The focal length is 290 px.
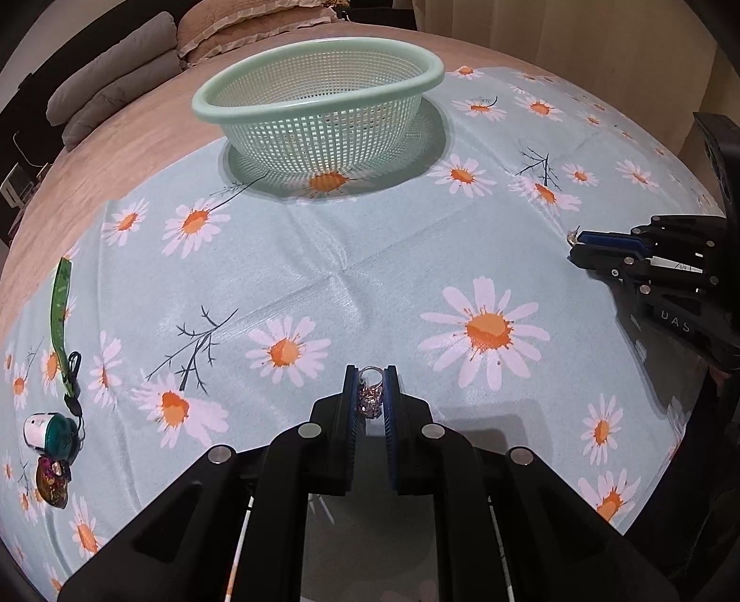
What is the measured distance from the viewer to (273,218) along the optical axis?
0.183 m

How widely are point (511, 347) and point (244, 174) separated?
23.3 centimetres

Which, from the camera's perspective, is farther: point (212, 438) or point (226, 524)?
point (212, 438)

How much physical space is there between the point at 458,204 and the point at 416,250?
0.181ft

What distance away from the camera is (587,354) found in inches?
5.00

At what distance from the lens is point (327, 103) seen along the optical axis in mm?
131

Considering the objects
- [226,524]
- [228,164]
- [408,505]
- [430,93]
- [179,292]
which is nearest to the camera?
[226,524]

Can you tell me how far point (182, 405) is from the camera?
0.124 meters

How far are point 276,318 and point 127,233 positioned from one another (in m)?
0.183

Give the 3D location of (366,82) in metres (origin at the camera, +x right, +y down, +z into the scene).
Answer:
(-0.004, -0.241, 0.255)

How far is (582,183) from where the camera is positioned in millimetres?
205

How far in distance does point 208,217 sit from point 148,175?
0.501 feet

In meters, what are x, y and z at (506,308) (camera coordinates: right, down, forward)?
(0.074, 0.004, 0.147)

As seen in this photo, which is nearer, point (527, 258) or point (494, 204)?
point (527, 258)

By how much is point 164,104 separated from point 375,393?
0.721 meters

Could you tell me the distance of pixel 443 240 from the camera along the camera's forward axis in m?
0.173

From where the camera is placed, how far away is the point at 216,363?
136mm

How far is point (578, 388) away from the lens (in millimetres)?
119

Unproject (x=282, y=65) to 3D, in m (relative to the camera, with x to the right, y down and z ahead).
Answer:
(-0.094, -0.255, 0.229)

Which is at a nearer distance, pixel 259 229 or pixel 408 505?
pixel 408 505

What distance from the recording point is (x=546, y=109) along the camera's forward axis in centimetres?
26.3

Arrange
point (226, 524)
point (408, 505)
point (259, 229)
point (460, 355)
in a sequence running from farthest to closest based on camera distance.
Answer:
point (259, 229) > point (460, 355) > point (408, 505) > point (226, 524)

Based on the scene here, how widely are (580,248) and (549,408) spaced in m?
0.111
